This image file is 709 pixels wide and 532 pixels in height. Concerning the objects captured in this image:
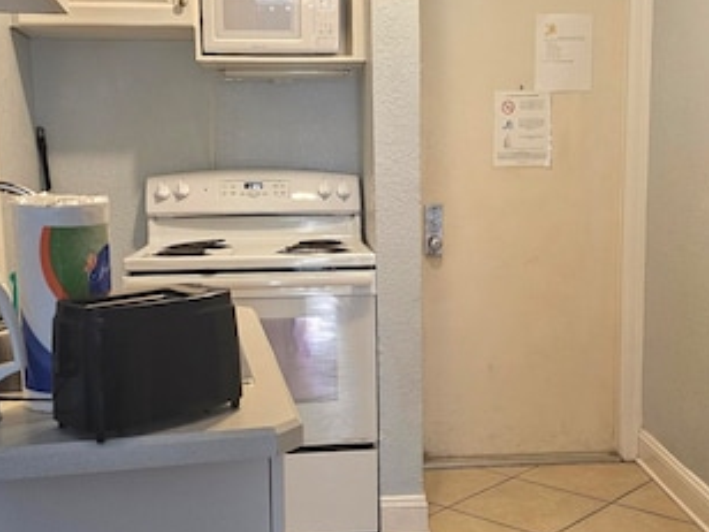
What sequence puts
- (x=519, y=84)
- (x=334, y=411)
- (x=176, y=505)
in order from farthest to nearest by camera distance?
(x=519, y=84)
(x=334, y=411)
(x=176, y=505)

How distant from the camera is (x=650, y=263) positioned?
134 inches

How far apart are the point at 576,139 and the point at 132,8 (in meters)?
1.65

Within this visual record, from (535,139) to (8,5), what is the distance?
224 cm

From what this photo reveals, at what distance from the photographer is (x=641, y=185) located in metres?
3.44

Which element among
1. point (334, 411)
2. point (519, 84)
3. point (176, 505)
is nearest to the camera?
point (176, 505)

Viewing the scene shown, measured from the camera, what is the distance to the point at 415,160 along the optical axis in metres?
2.86

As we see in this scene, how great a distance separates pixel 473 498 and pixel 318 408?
764 mm

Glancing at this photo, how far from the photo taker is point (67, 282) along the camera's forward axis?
111cm

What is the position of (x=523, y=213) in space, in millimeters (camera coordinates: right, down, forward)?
(650, -201, 3494)

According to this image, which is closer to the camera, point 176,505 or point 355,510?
point 176,505

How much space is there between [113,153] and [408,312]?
49.4 inches

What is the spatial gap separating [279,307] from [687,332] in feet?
4.55

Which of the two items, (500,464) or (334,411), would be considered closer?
(334,411)

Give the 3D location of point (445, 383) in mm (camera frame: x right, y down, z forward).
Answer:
(359, 461, 3572)

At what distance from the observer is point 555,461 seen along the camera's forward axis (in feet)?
11.8

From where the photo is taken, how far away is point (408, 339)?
9.54 ft

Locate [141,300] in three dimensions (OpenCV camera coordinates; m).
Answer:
(-0.23, 0.04, 1.03)

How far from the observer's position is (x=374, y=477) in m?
2.90

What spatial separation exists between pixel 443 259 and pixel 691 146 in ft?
3.28

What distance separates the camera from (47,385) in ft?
3.70

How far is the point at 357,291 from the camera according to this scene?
2.82 meters

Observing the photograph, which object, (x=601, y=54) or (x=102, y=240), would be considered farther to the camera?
(x=601, y=54)
